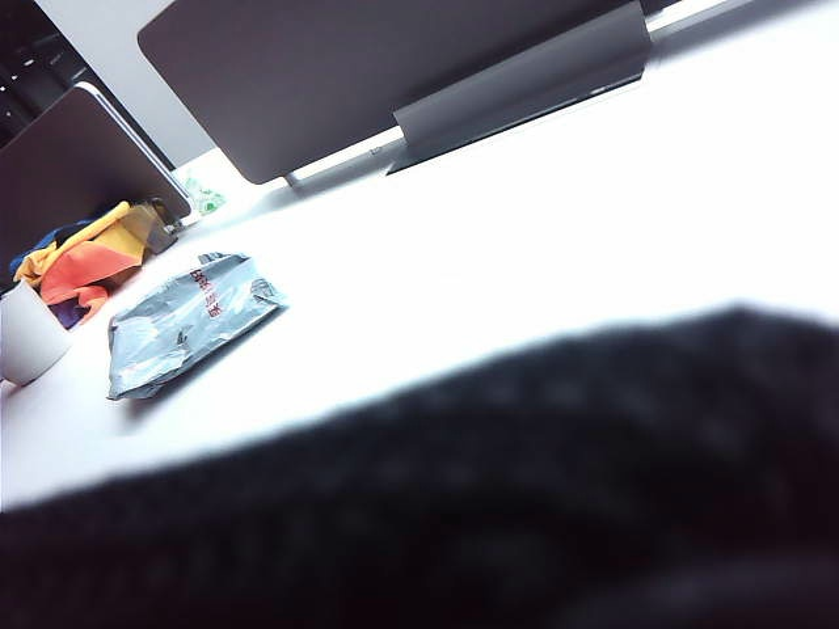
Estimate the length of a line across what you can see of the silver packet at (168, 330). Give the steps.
True size ≈ 20.4 cm
Endpoints: (109, 370), (259, 270)
Size in the image = √((259 − 109)² + (370 − 270)²) = 180 px
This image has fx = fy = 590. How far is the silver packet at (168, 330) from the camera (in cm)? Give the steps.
Depth = focal length × true size ÷ size in the image = 590 × 20.4 ÷ 180 = 66.9 cm
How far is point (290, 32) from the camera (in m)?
0.88
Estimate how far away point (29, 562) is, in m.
0.54
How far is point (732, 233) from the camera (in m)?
0.39
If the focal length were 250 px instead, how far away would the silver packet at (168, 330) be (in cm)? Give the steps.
Depth = focal length × true size ÷ size in the image = 250 × 20.4 ÷ 180 = 28.3 cm
